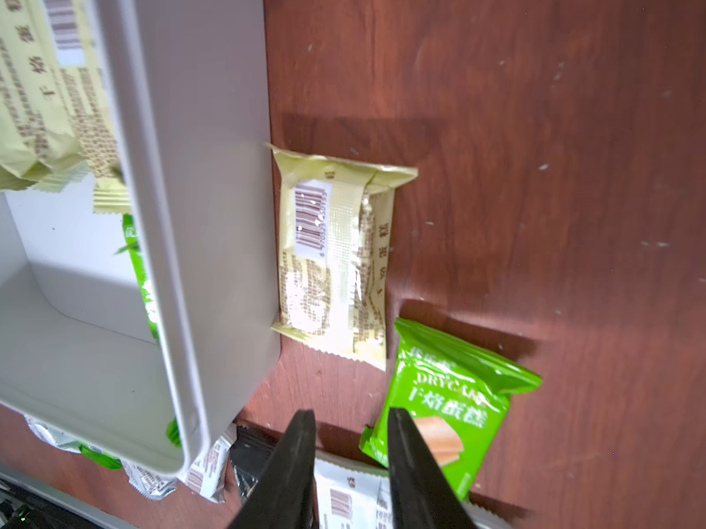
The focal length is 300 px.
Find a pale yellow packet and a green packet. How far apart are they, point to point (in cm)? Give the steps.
Pale yellow packet: pixel (334, 261), depth ~ 10.7 cm
Green packet: pixel (448, 398), depth ~ 11.3 cm
Gap in the image plane ~ 6.5 cm
Depth gap = 11.3 - 10.7 = 0.6 cm
Distance = sqrt(gap in the image plane**2 + depth gap**2) = sqrt(6.5**2 + 0.6**2) = 6.5 cm
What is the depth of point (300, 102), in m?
0.107
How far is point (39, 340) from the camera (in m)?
0.174
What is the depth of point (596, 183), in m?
0.090
